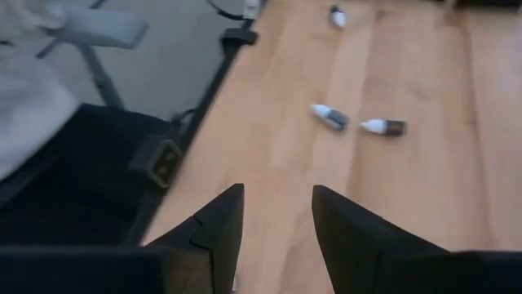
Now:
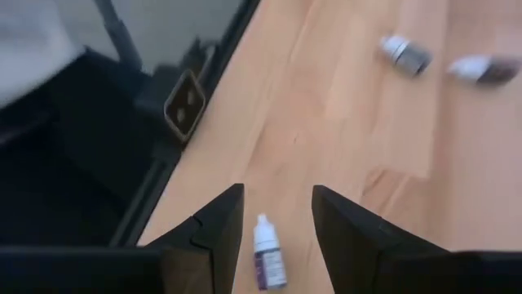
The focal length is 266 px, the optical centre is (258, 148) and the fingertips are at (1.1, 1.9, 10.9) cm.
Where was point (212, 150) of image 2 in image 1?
[186, 194]
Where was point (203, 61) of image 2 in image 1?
[180, 126]
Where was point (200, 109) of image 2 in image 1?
[176, 163]
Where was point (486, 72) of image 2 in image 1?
[387, 129]
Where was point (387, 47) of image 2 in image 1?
[317, 112]
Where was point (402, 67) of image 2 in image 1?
[329, 125]
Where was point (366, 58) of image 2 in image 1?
[303, 119]
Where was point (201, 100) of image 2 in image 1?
[178, 156]
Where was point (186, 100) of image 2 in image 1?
[166, 157]
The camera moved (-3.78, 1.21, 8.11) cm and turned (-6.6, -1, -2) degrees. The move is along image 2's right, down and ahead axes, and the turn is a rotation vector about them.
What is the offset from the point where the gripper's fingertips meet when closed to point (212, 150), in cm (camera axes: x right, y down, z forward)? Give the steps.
In image 1: (186, 194)
Lens distortion: small
Corrected for the turn = (186, 194) rotated by (6.6, 1, 2) degrees = (191, 160)
Parallax in x = 191 - 212 = -21 px
Pixels from centre = 191 - 258 = -67 px
Depth = (focal length · move right - pixels from centre · move ahead) / parallax = (266 · (-3.78) - (-67) · 8.11) / (-21) = (-1005.48 - (-543.37)) / (-21) = -462.11 / (-21) = 22.0 cm
Right of the camera = (x - centre x) · depth / focal length = (212 - 258) · 22.0 / 266 = -3.8 cm
Down from the camera = (y - centre y) · depth / focal length = (150 - 148) · 22.0 / 266 = 0.2 cm
From the fingertips = (right, down, depth) - fingertips = (-3.8, 0.2, 22.0) - (1.1, 1.9, 10.9) = (-4.9, -1.7, 11.1) cm
Between the fingers? no
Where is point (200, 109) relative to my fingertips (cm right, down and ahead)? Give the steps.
In image 1: (176, 163)
Lens distortion: small
Corrected for the turn = (176, 163) rotated by (6.6, 1, 2) degrees = (181, 130)
Parallax in y = 130 - 109 = 21 px
Pixels from centre = 130 - 148 = -18 px
Depth = (focal length · move down - pixels from centre · move ahead) / parallax = (266 · 1.21 - (-18) · 8.11) / 21 = (321.86 - (-145.98)) / 21 = 467.84 / 21 = 22.3 cm
Right of the camera = (x - centre x) · depth / focal length = (200 - 258) · 22.3 / 266 = -4.9 cm
Down from the camera = (y - centre y) · depth / focal length = (109 - 148) · 22.3 / 266 = -3.3 cm
From the fingertips = (right, down, depth) - fingertips = (-4.9, -3.3, 22.3) - (1.1, 1.9, 10.9) = (-6.0, -5.2, 11.4) cm
Between the fingers? no
